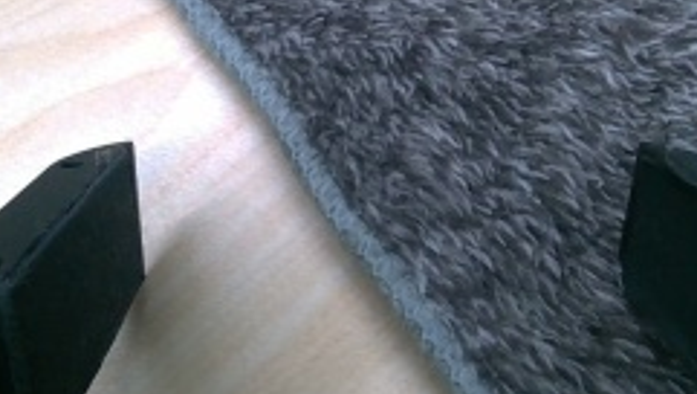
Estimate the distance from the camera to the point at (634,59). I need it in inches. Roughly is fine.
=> 4 in
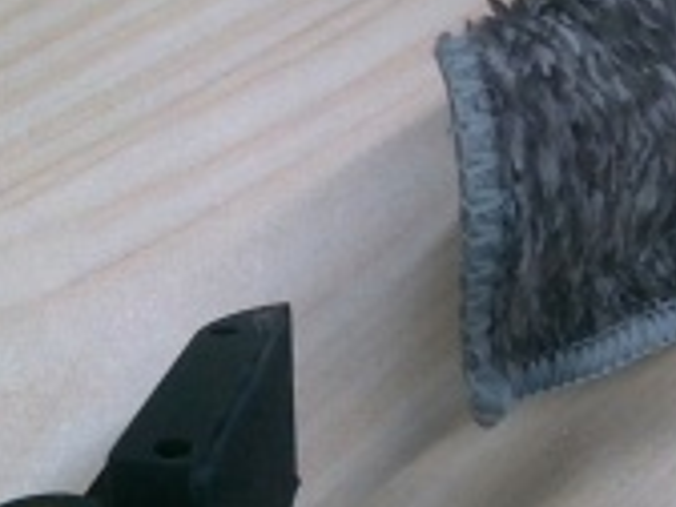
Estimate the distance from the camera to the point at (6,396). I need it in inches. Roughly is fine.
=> 5 in
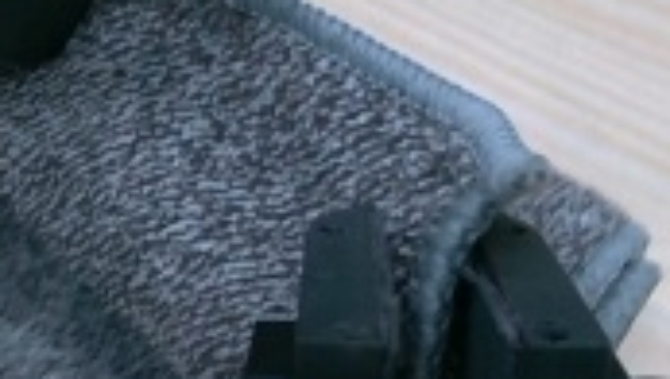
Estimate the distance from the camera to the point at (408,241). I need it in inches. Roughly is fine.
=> 4 in
